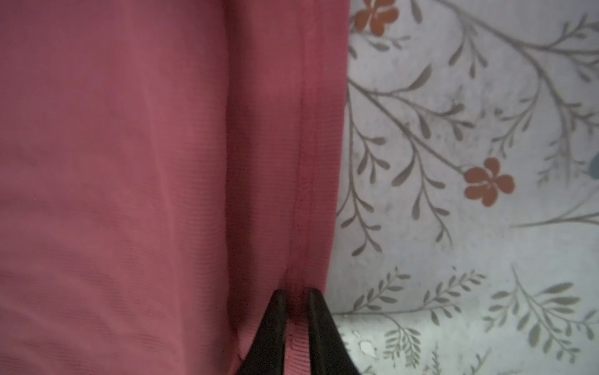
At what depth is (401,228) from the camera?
0.089m

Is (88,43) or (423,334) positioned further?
(423,334)

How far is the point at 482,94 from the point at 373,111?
0.133 ft

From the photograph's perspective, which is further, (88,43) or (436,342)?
(436,342)

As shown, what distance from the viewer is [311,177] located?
0.085 m

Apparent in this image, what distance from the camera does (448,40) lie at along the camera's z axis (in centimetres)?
7.7

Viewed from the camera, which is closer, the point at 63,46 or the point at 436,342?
the point at 63,46

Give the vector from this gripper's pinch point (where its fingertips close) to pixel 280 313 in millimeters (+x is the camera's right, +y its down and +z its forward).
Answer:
(-6, -5, -17)

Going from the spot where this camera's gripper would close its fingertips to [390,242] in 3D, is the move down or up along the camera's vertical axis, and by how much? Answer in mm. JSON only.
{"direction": "up", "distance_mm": 26}

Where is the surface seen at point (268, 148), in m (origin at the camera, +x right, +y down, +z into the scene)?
(-0.012, -0.013, 0.084)

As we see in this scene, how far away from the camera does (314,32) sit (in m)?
0.077

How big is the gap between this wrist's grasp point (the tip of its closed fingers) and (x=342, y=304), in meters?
0.022

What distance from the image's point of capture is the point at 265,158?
0.085 meters

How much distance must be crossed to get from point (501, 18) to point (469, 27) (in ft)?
0.036

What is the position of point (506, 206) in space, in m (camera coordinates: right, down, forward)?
(0.085, 0.009, 0.085)

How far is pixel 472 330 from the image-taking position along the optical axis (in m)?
0.095

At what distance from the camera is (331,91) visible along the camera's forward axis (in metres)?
0.080

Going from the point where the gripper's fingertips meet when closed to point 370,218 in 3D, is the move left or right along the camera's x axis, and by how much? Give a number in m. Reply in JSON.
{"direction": "right", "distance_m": 0.032}

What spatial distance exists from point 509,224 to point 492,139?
0.034m

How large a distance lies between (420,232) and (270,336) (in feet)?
0.229

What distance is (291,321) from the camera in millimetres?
93

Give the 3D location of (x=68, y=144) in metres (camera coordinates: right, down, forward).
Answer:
(-0.091, -0.014, 0.082)

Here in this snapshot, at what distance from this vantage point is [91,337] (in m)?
0.099

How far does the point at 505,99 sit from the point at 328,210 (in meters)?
0.077
